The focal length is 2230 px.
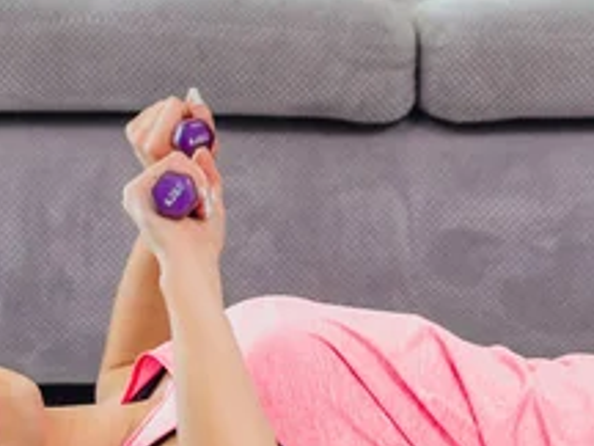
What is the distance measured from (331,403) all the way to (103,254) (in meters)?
0.90

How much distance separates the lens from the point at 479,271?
114 inches

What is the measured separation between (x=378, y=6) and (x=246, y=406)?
3.96 feet

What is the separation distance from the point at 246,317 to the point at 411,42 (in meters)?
0.88

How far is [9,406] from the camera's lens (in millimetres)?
1880

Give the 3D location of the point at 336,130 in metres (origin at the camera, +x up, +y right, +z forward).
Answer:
(0.12, 0.05, 2.89)

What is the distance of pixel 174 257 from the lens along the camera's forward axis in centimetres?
175

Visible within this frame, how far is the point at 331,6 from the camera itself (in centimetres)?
285

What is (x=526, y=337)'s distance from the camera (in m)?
2.91

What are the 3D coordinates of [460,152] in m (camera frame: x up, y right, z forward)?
(0.09, 0.21, 2.90)

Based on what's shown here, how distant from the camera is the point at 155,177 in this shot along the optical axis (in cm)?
175

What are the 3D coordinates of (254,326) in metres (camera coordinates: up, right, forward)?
(-0.09, -0.04, 2.04)

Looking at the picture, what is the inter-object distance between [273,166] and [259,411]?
1.11 meters

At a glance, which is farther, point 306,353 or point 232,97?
point 232,97

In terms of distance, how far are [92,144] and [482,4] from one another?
534mm

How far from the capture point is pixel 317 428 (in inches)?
77.3

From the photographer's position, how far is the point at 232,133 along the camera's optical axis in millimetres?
2858

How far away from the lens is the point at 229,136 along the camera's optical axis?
9.38 feet

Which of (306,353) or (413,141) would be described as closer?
(306,353)

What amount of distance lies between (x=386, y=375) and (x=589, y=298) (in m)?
0.96

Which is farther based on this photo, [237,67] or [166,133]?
[237,67]
